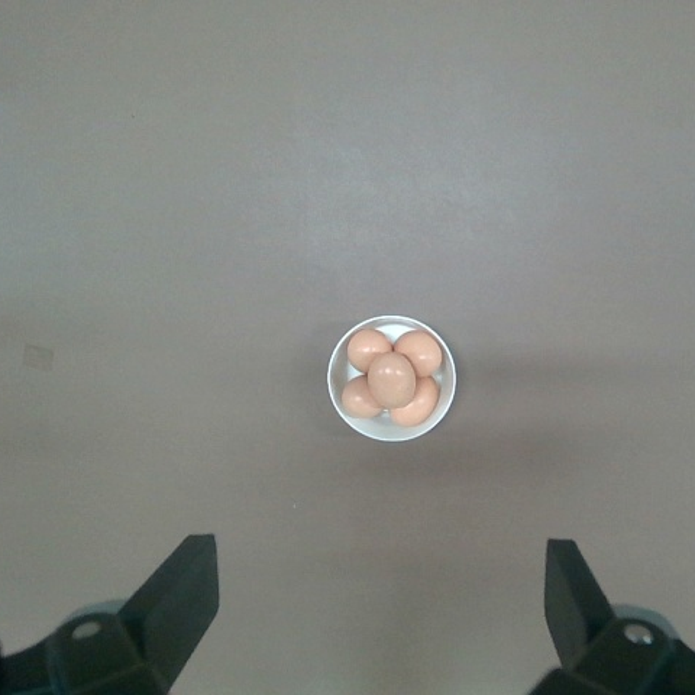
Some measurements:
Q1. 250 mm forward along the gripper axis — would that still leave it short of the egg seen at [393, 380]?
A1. Yep.

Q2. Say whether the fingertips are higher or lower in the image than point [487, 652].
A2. Higher.

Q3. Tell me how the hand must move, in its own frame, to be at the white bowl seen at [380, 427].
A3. Left: 27 mm, then down: 57 mm, then forward: 364 mm.

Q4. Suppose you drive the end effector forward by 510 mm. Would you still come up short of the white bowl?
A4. Nope.

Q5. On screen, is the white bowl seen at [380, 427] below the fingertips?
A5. Nope.

